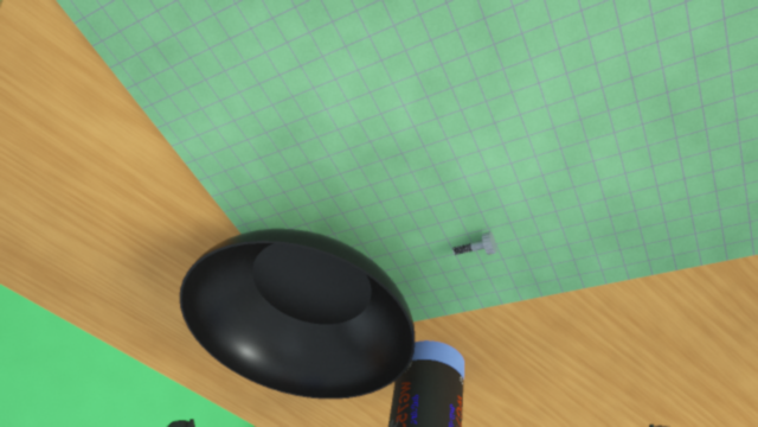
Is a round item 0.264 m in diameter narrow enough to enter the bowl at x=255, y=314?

no

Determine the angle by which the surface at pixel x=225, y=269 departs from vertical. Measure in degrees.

50

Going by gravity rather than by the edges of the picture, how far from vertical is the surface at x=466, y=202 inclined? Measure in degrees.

90

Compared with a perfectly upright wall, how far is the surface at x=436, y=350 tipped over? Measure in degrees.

0

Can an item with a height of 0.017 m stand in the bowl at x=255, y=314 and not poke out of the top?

yes

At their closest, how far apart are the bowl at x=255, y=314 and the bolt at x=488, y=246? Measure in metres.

0.036

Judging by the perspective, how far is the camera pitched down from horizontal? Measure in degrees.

50

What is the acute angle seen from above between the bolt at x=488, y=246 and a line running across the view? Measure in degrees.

25

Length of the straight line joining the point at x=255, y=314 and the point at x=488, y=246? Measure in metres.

0.163

